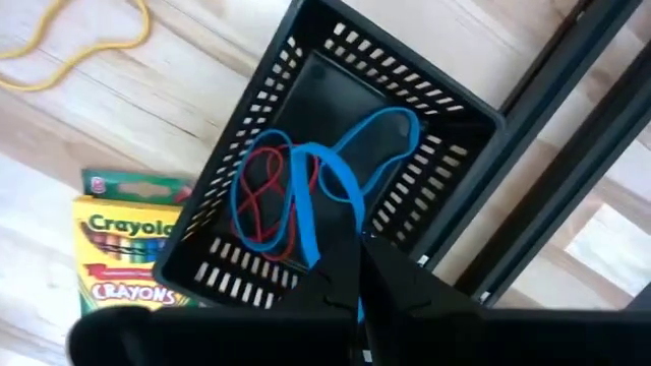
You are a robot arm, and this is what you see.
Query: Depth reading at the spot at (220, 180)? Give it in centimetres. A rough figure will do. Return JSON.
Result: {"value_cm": 17}
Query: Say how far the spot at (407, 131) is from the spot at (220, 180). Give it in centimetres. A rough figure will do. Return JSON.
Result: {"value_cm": 12}
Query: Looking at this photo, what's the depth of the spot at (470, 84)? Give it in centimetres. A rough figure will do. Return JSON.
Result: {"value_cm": 20}
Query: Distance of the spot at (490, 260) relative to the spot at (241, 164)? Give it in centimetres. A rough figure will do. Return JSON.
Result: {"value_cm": 18}
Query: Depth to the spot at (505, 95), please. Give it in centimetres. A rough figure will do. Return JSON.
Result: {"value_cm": 21}
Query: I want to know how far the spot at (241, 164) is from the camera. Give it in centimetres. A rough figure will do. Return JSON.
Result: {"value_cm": 19}
